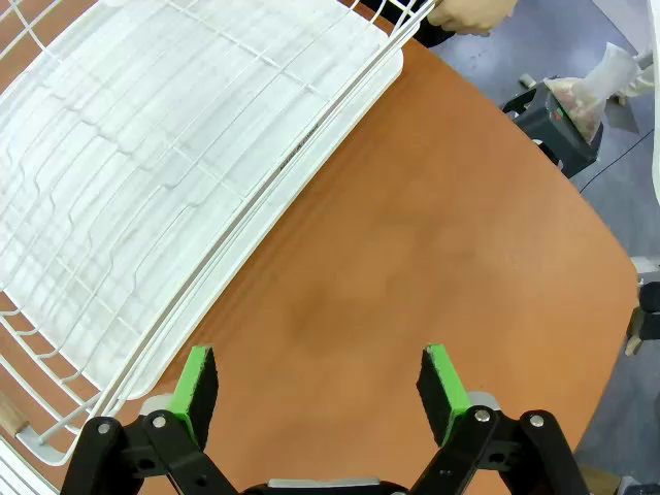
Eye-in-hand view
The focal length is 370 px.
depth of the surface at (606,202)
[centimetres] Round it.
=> 134 centimetres or so.
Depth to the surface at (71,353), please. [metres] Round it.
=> I'd say 0.26 metres.
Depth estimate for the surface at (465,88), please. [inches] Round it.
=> Approximately 14 inches.
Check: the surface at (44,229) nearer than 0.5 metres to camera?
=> yes
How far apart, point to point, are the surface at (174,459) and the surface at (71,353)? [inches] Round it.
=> The distance is about 10 inches.
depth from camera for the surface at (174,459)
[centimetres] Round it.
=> Close to 9 centimetres.
